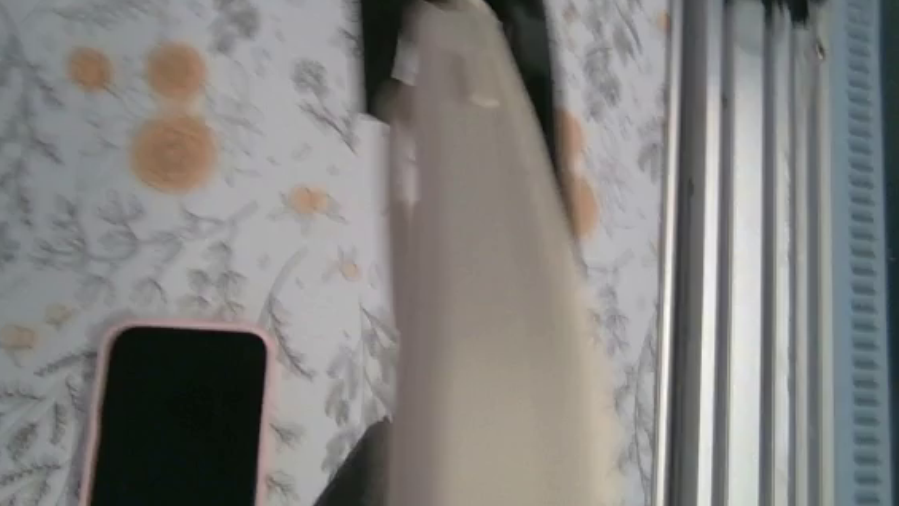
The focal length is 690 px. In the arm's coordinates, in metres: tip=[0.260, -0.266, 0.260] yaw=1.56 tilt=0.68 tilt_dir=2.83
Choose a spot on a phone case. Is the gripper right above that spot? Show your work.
Phone case: at (134, 323)
Where the gripper would land: (337, 387)
Gap right in the image ≈ -0.092 m
Gap up in the image ≈ 0.030 m
Image right, in the arm's axes = (cos(yaw), sin(yaw)) = (cos(1.56), sin(1.56)) = (0.011, 1.000)
Image up, in the arm's axes = (-sin(yaw), cos(yaw)) = (-1.000, 0.011)
Move = gap right · image right + gap up · image up = -0.092 · (0.011, 1.000) + 0.030 · (-1.000, 0.011) = (-0.031, -0.092) m
New position = tip + move = (0.260, -0.266) + (-0.031, -0.092) = (0.229, -0.358) m
Distance to move = √((-0.031)² + (-0.092)²) = 0.097 m
Lined up (within 0.02 m)? 0.097 ≥ 0.02, so no
